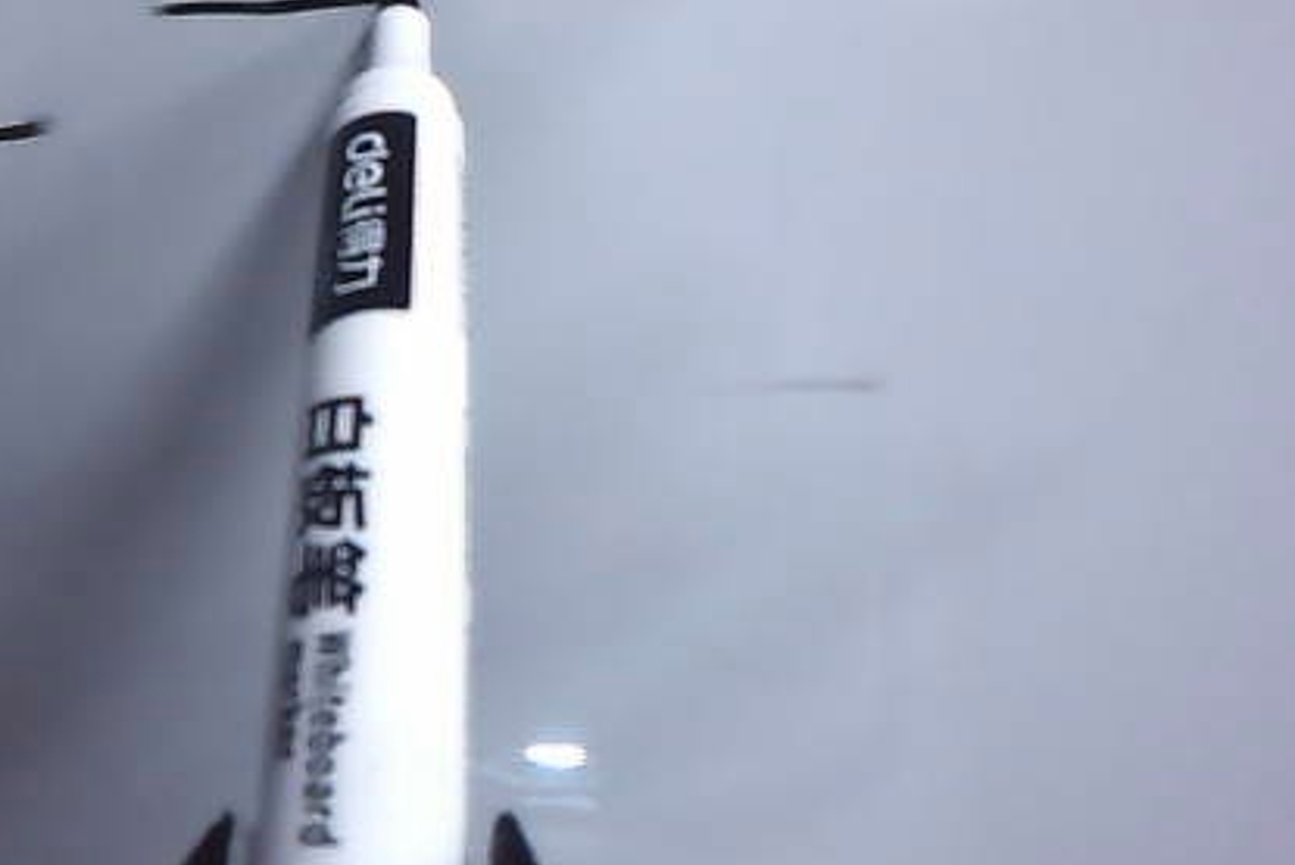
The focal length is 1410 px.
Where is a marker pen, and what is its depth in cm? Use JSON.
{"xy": [357, 844], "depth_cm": 9.2}
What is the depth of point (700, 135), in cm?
18.2
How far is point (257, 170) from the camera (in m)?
0.198
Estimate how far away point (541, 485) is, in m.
0.226
